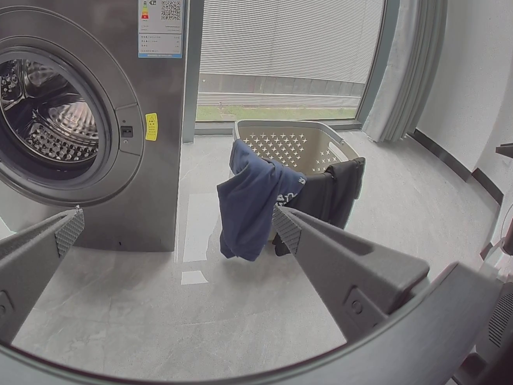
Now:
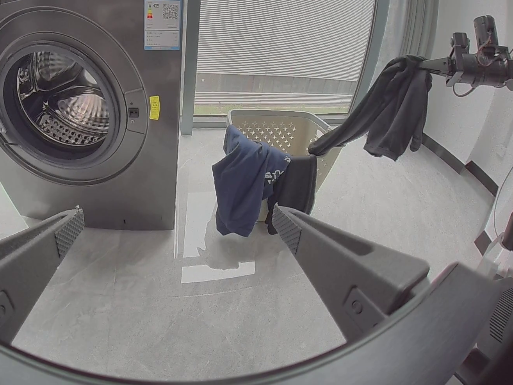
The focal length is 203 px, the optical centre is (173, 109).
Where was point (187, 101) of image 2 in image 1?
[189, 108]
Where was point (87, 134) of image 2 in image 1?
[80, 144]
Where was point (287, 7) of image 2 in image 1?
[295, 8]
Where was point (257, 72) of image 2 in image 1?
[263, 76]
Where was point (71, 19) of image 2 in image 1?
[51, 21]
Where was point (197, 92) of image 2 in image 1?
[199, 95]
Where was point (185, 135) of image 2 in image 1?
[186, 143]
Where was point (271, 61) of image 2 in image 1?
[278, 65]
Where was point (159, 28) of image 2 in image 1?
[156, 31]
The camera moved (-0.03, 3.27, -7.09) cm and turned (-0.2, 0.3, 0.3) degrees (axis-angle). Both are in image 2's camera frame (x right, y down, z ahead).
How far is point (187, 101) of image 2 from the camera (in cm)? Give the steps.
Same point in image 1: (189, 108)
Lens distortion: small
Corrected for the turn = (189, 108) rotated by (0.2, -0.3, -0.3) degrees = (188, 107)
Shift in y = 107 - 101 = 6 px, too small to triangulate
Depth by eye: about 113.2 cm
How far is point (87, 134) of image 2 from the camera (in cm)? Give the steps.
Same point in image 1: (80, 144)
Lens distortion: too large to triangulate
Depth by eye: about 59.6 cm
